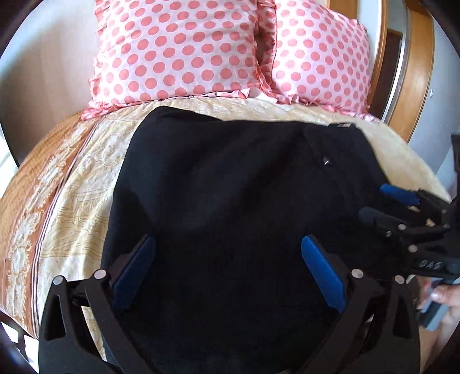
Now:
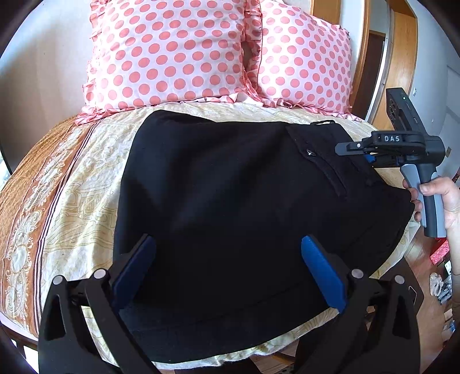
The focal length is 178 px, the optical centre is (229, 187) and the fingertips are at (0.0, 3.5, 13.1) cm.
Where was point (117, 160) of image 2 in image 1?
[116, 161]
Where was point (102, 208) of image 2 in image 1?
[95, 216]
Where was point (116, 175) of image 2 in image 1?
[112, 179]
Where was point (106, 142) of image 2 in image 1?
[108, 140]
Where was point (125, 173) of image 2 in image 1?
[119, 177]
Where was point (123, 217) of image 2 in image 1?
[114, 228]
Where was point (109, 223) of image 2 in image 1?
[101, 233]
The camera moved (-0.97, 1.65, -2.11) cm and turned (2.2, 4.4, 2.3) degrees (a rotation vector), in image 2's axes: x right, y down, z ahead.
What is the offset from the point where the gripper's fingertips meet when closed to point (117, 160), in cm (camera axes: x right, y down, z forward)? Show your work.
Match in image 1: (116, 161)
Lens distortion: noticeable, but triangulation still works here
With the camera's turn undone = (116, 161) rotated by (-2.2, -4.4, -2.3) degrees = (95, 172)
Parallax in x = 95 − 117 = -22 px
Pixels from centre = 95 − 229 = -134 px
Depth = (focal length × move right − pixels from centre × move ahead) ÷ parallax = (178 × (-0.97) − (-134) × (-2.11)) ÷ (-22) = (-172.66 − 282.74) ÷ (-22) = -455.4 ÷ (-22) = 20.7 cm
Right of the camera ≈ -15.4 cm
Down from the camera ≈ -3.7 cm
Offset = (right, down, depth) − fingertips = (-15.4, -3.7, 20.7) − (0.0, 3.5, 13.1) = (-15.4, -7.2, 7.6) cm
Between the fingers? no
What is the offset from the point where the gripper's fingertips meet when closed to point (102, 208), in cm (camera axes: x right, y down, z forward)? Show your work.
Match in image 1: (95, 216)
Lens distortion: too large to triangulate
Estimated depth ≈ 14.1 cm
Right of the camera ≈ -12.5 cm
Down from the camera ≈ 2.1 cm
Offset = (right, down, depth) − fingertips = (-12.5, 2.1, 14.1) − (0.0, 3.5, 13.1) = (-12.5, -1.4, 1.0) cm
Between the fingers? no
